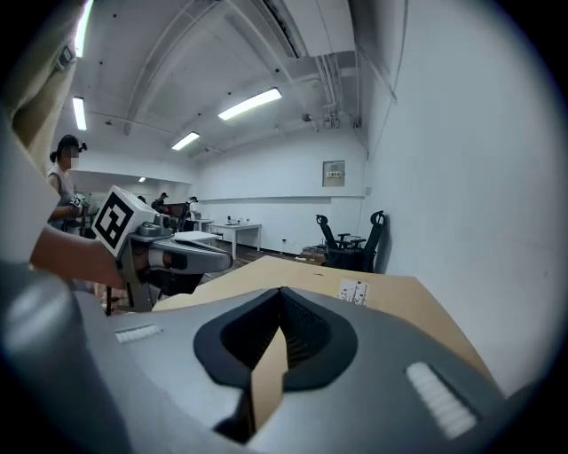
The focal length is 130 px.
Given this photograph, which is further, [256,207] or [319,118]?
[256,207]

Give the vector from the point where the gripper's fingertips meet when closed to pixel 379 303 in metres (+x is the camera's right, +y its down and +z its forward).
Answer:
(0.377, 0.252, 0.293)

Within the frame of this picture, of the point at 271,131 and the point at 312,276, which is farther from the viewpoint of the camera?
the point at 271,131

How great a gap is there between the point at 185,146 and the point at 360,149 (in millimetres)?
4928

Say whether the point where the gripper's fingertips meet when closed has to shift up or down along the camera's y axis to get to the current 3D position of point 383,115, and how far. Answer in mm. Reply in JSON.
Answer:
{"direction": "up", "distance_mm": 1192}

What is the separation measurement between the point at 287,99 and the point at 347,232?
107.07 inches

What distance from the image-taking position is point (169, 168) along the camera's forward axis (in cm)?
356.6

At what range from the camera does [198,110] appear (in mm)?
2140

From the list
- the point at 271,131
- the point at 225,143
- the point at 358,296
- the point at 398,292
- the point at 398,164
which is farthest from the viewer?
the point at 225,143

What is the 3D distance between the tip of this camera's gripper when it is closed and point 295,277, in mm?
604

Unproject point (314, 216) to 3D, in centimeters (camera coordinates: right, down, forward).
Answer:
(69.3, -14.1, 279.7)

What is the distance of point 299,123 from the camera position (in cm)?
245.1

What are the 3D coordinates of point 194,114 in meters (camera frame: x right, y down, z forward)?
(-1.994, -2.496, 2.256)

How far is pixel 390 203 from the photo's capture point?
1.122 metres

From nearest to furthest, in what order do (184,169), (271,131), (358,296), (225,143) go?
(358,296), (271,131), (225,143), (184,169)

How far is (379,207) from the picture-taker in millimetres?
1507

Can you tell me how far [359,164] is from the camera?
2231mm

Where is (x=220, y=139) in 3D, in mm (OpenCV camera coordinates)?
(-1704, -2337, 3207)

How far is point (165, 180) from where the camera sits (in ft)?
11.621

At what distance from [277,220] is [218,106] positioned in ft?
9.271

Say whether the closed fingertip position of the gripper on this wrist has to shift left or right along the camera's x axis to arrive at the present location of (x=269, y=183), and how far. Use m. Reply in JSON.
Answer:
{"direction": "left", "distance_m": 0.293}

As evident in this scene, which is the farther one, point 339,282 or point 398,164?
point 398,164

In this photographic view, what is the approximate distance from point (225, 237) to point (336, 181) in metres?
3.360

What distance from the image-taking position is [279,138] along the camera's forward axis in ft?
9.608

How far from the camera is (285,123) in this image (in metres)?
2.504

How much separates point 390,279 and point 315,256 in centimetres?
198.4

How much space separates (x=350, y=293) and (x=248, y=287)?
0.411 meters
